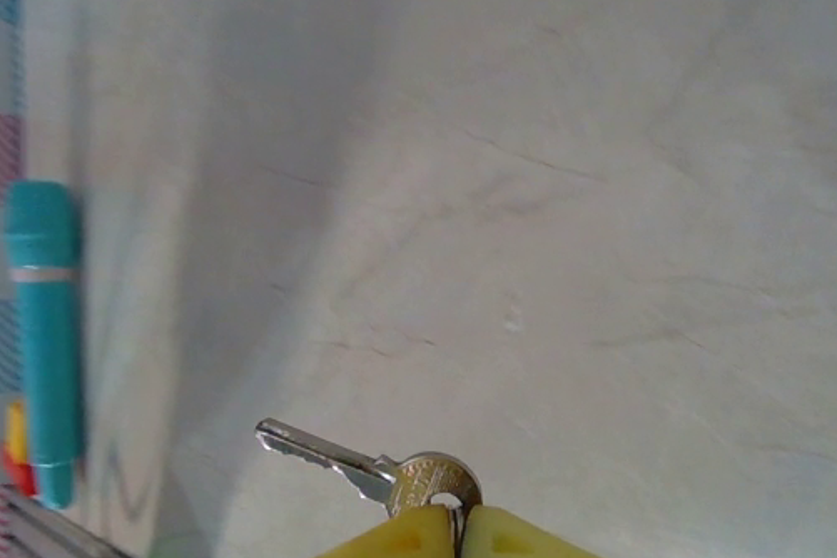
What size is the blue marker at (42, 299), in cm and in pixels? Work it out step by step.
Real span ~ 22.9 cm
Opposite edges: (40, 182), (46, 504)
Apparent span = sqrt((46 - 40)**2 + (504 - 182)**2) = 322 px
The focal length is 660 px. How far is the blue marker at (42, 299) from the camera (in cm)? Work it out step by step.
Depth = focal length * real span / apparent span = 660 * 22.9 / 322 = 46.9 cm
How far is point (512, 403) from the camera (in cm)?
22.0
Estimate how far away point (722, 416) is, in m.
0.174
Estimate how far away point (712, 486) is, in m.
0.176
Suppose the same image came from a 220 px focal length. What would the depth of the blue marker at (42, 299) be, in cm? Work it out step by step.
Depth = focal length * real span / apparent span = 220 * 22.9 / 322 = 15.6 cm
